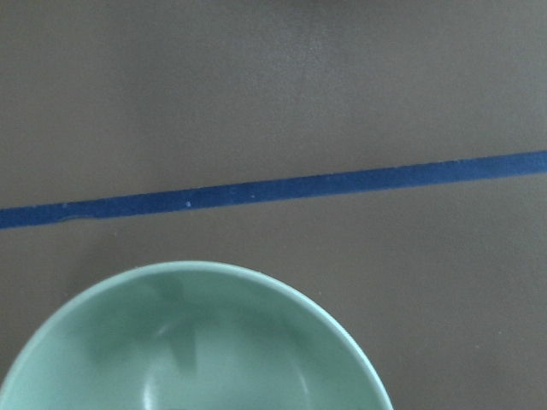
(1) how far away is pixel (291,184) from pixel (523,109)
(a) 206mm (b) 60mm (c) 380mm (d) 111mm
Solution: (d)
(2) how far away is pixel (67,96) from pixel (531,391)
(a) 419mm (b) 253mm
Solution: (b)
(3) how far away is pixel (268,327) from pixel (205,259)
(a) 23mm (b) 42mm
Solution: (b)
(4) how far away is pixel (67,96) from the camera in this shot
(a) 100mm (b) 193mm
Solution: (b)
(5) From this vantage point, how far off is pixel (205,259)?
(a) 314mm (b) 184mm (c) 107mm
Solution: (b)
